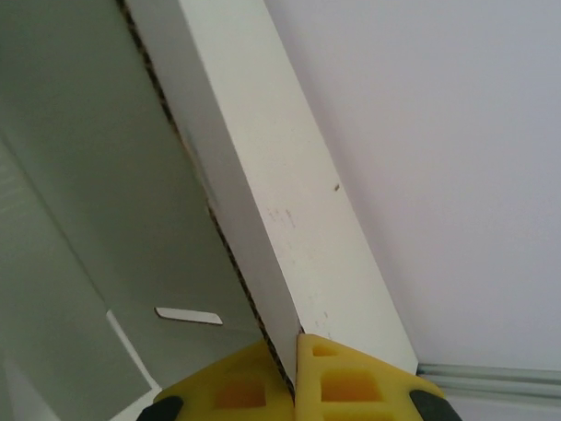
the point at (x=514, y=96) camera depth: 327 millimeters
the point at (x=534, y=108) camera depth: 323 millimeters
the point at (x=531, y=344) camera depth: 435 millimeters
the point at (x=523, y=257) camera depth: 390 millimeters
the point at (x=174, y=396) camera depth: 65 millimeters
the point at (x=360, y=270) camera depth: 483 millimeters
